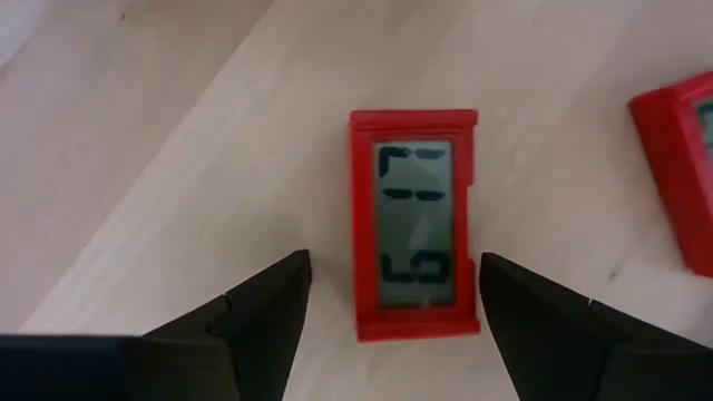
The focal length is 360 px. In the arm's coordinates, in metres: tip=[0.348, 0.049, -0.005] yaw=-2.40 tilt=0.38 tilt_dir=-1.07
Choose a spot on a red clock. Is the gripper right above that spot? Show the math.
Red clock: pixel (414, 224)
Going straight down, the gripper lands at: (393, 267)
Error right in the image ≈ 0.005 m
Error up in the image ≈ 0.013 m
Image right, in the arm's axes = (cos(yaw), sin(yaw)) = (cos(-2.40), sin(-2.40)) = (-0.737, -0.675)
Image up, in the arm's axes = (-sin(yaw), cos(yaw)) = (0.675, -0.737)
Move = error right × image right + error up × image up = 0.005 × (-0.737, -0.675) + 0.013 × (0.675, -0.737) = (0.005, -0.013) m
New position = tip + move = (0.348, 0.049) + (0.005, -0.013) = (0.353, 0.036) m
Length of the move = √(0.005² + (-0.013)²) = 0.014 m
Lined up (within 0.02 m)? 0.014 < 0.02, so yes
